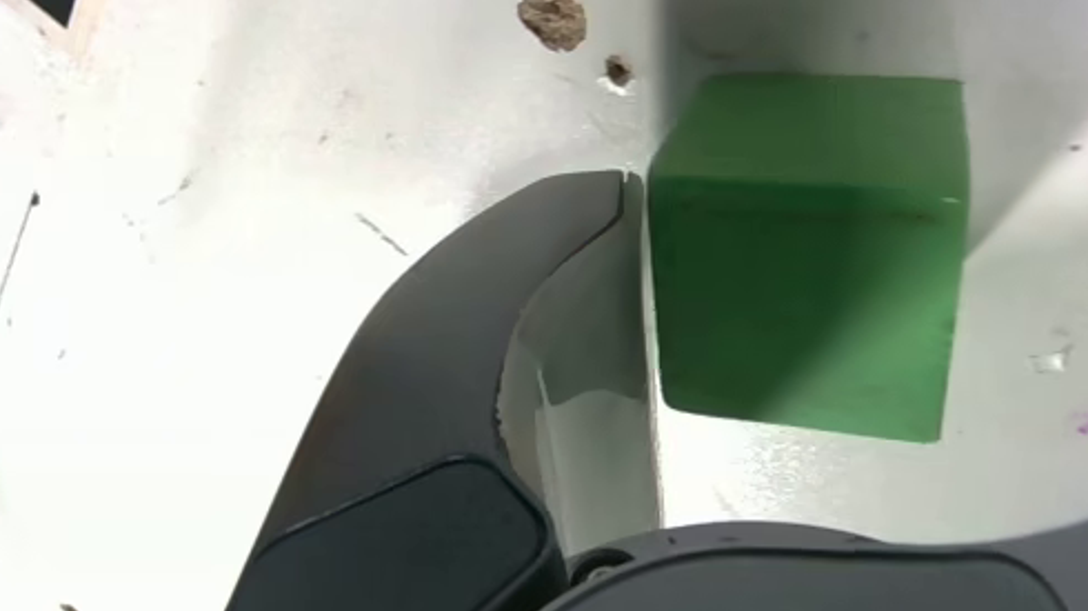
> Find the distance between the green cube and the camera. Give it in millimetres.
104 millimeters
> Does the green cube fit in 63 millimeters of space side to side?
yes
